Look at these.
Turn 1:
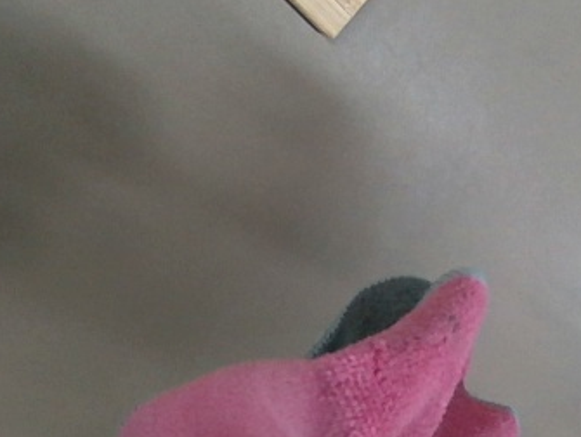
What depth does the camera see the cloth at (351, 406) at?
That's 14.6 cm.
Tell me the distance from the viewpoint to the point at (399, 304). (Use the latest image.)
Close to 19.4 cm.
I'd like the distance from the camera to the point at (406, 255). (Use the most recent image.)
About 54.0 cm.
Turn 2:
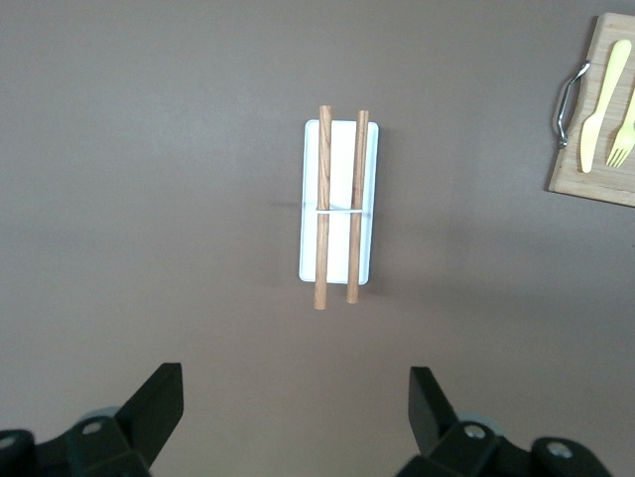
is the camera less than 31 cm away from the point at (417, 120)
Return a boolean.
false
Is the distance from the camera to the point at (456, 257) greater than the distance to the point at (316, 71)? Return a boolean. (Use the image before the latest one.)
true
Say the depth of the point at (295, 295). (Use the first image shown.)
That's 52.5 cm.
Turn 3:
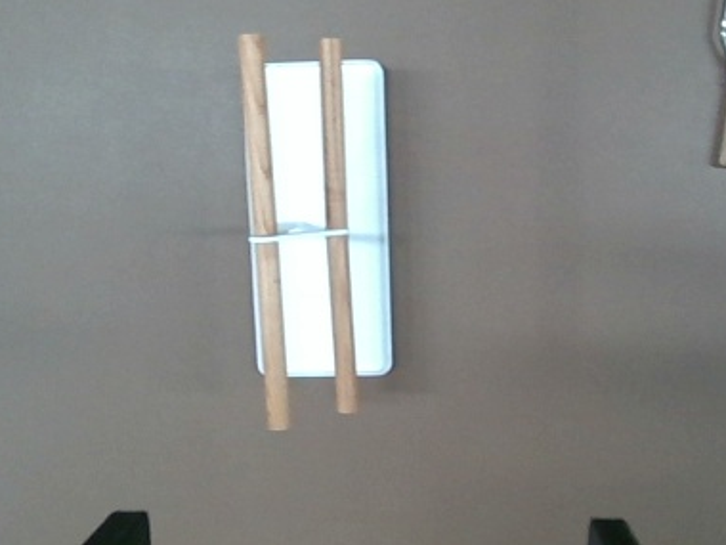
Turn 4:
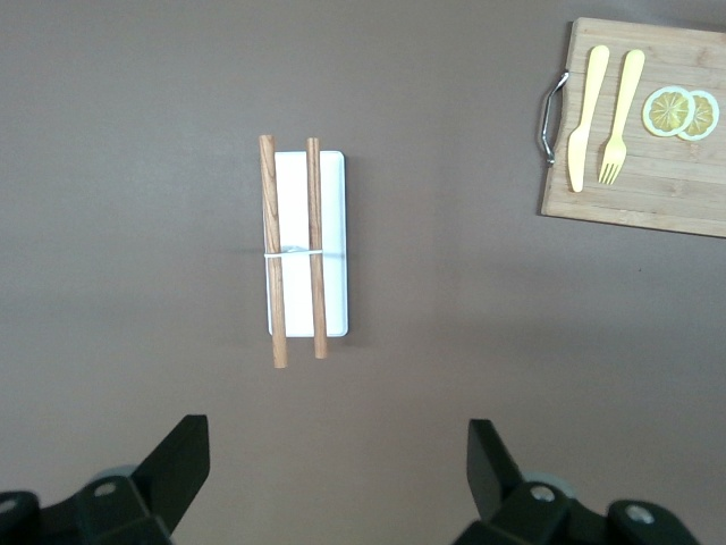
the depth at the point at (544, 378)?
The point at (544, 378) sits about 60.3 cm away.
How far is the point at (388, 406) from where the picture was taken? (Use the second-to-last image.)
59.7 cm or so.
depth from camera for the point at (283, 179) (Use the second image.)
The depth is 58.3 cm.
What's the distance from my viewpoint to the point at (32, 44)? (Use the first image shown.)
It's about 41.7 cm away.
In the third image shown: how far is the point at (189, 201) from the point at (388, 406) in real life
I'd say 22.5 cm.
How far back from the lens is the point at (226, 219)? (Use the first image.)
It's 48.8 cm away.
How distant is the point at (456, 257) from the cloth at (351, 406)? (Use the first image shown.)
Best guess: 42.7 cm.
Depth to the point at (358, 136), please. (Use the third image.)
Close to 55.4 cm.
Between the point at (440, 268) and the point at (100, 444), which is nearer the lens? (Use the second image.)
That would be the point at (100, 444).
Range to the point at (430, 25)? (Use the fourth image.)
Looks like 54.5 cm.
